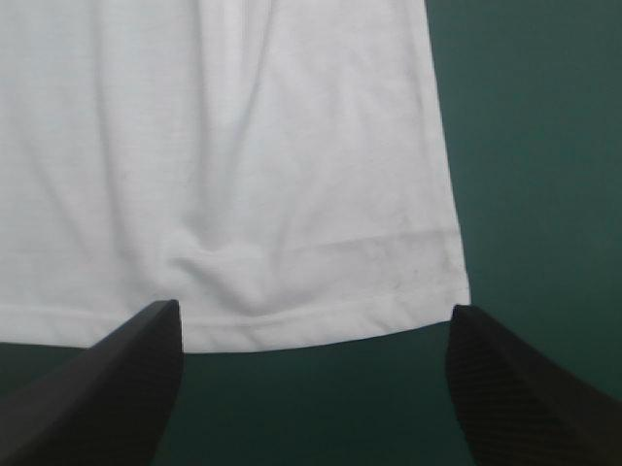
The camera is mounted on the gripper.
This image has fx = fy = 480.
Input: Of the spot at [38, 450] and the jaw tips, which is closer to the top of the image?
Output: The jaw tips
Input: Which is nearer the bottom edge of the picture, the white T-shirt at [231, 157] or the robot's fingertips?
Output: The robot's fingertips
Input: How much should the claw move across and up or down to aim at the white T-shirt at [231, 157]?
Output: Left 4.4 centimetres and up 0.9 centimetres
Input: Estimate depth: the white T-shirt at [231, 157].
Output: 25.6 centimetres
